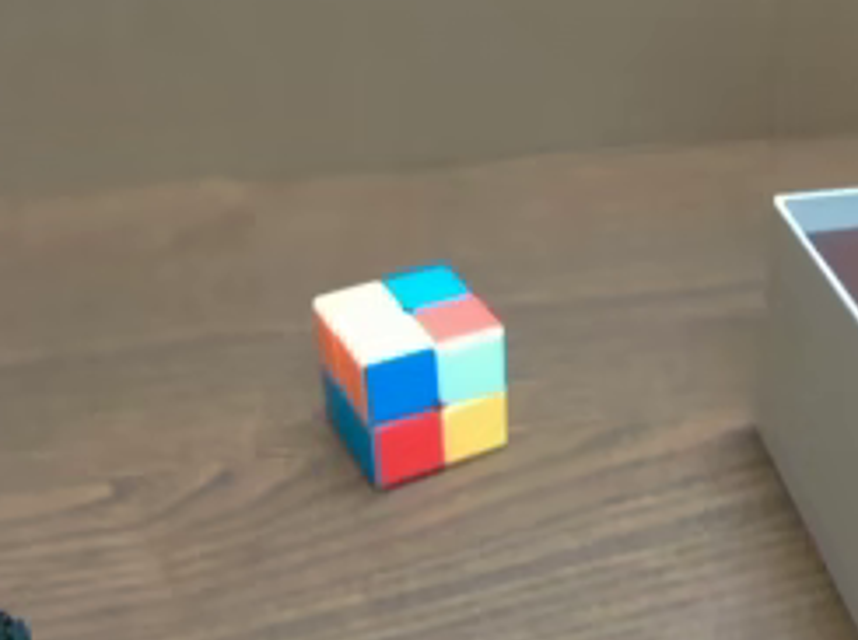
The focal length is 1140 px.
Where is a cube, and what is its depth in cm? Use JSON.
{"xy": [407, 330], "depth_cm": 37.1}
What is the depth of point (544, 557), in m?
0.35
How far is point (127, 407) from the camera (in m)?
0.42
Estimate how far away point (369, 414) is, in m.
0.36
